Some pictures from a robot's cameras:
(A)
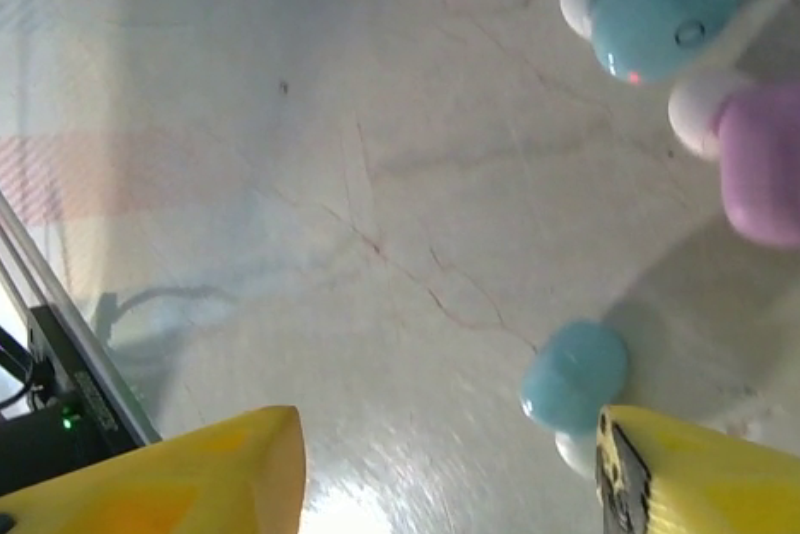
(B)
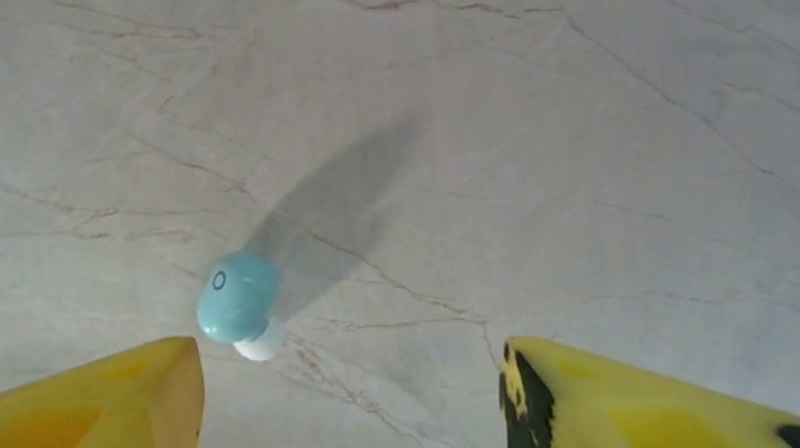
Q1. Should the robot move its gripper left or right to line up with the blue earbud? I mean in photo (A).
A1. right

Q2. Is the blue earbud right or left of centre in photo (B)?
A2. left

